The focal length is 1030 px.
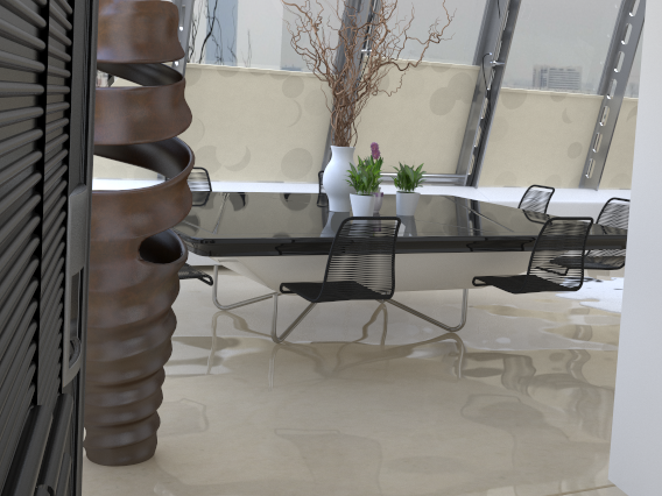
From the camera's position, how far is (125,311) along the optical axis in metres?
4.07

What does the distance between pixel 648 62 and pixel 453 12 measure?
5813mm

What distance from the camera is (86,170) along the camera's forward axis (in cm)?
254

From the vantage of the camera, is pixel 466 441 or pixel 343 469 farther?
pixel 466 441

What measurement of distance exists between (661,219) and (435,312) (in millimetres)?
3791

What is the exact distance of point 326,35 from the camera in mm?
9158

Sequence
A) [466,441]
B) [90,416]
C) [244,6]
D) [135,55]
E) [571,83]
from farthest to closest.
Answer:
[571,83]
[244,6]
[466,441]
[90,416]
[135,55]

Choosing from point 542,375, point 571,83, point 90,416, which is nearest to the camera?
point 90,416

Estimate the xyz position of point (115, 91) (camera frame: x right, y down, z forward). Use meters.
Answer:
(-0.80, -0.59, 3.92)

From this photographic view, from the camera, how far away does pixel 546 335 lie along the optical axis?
6.91 m

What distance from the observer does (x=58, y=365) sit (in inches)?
84.5

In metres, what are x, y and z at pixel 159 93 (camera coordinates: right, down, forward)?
(-0.65, -0.59, 3.97)

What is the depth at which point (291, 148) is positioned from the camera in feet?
31.0

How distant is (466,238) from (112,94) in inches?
103

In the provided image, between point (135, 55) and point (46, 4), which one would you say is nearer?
point (46, 4)

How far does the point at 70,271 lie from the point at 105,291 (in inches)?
73.0

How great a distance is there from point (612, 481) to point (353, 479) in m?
1.06

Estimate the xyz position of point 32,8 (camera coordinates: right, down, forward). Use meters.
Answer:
(-0.39, -0.31, 1.37)

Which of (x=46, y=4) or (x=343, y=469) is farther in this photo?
(x=343, y=469)

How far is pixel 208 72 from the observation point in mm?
8816

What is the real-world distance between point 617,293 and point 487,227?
269 centimetres

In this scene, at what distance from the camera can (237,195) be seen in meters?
7.68

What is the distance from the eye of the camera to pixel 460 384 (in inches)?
220
